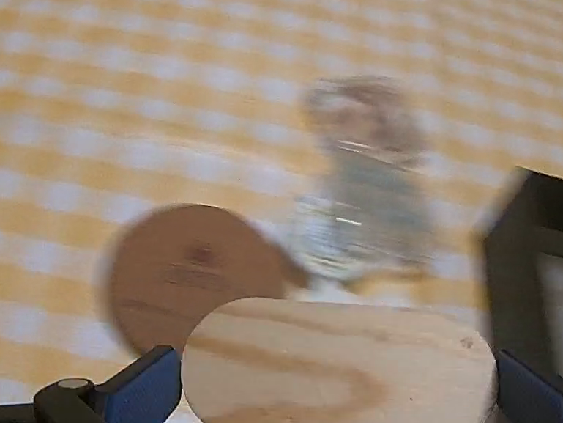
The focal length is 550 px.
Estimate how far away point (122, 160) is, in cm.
30.9
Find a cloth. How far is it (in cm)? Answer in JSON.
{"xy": [105, 40], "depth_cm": 35.4}
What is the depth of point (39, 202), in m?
0.28
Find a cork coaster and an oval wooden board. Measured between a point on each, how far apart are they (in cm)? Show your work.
Cork coaster: pixel (183, 262), depth ~ 28.0 cm
Oval wooden board: pixel (280, 374), depth ~ 13.1 cm
Offset across the image ~ 7.0 cm
Depth offset = 28.0 - 13.1 = 14.9 cm
Total distance = sqrt(offset across the image**2 + depth offset**2) = sqrt(7.0**2 + 14.9**2) = 16.5 cm
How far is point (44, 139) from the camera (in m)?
0.30
